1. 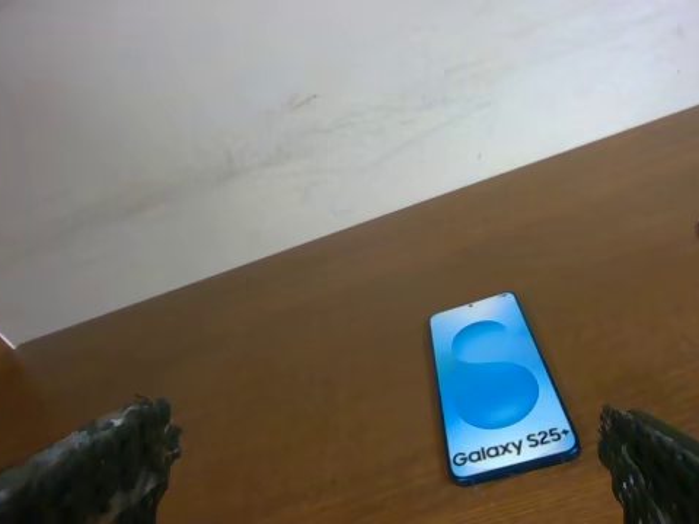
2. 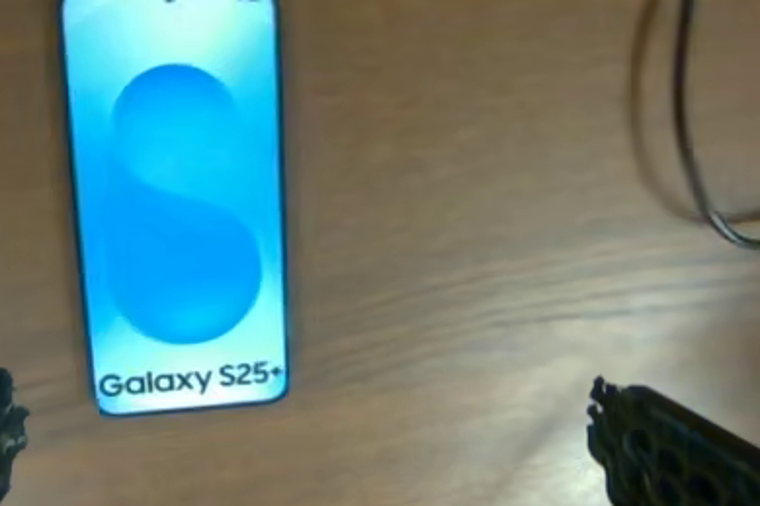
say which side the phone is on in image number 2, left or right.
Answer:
left
